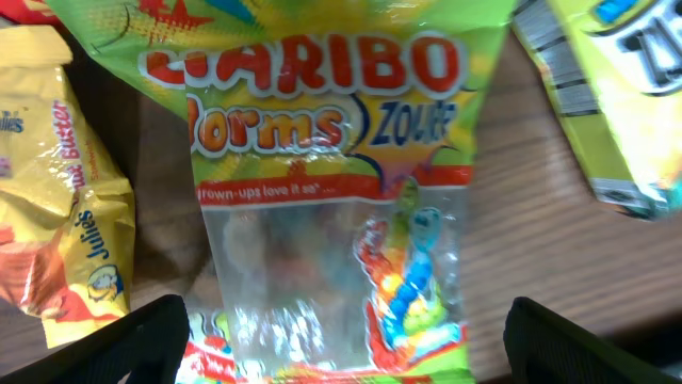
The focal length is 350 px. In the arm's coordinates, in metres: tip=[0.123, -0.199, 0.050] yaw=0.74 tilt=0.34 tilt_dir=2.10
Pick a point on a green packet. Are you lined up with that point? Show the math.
Green packet: at (617, 96)
Going straight down, the gripper lands at: (335, 275)
Error right in the image ≈ 0.099 m
Error up in the image ≈ 0.064 m
Image right, in the arm's axes = (cos(yaw), sin(yaw)) = (cos(0.74), sin(0.74)) = (0.738, 0.674)
Image up, in the arm's axes = (-sin(yaw), cos(yaw)) = (-0.674, 0.738)
Move = error right · image right + error up · image up = 0.099 · (0.738, 0.674) + 0.064 · (-0.674, 0.738) = (0.030, 0.114) m
Goal = tip + move = (0.123, -0.199) + (0.030, 0.114) = (0.153, -0.085) m
Length of the move = √(0.030² + 0.114²) = 0.118 m
Lined up (within 0.02 m)? 0.118 ≥ 0.02, so no
